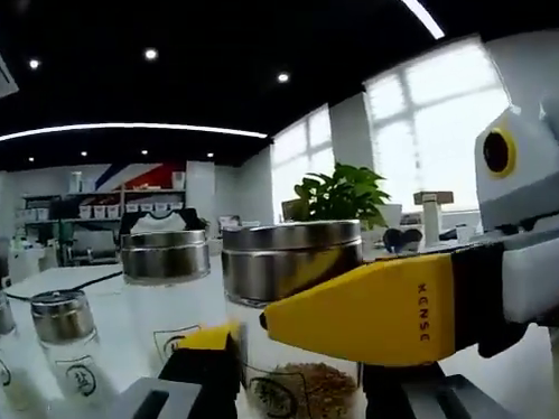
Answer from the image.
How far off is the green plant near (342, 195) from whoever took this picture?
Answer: 86.1cm.
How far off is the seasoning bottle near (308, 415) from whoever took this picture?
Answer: 6.4cm.
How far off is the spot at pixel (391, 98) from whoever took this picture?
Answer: 230.7cm.
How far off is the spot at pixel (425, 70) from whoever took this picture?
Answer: 188.0cm.
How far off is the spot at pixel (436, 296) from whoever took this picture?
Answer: 4.0cm.
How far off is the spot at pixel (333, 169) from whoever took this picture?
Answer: 319.0cm.
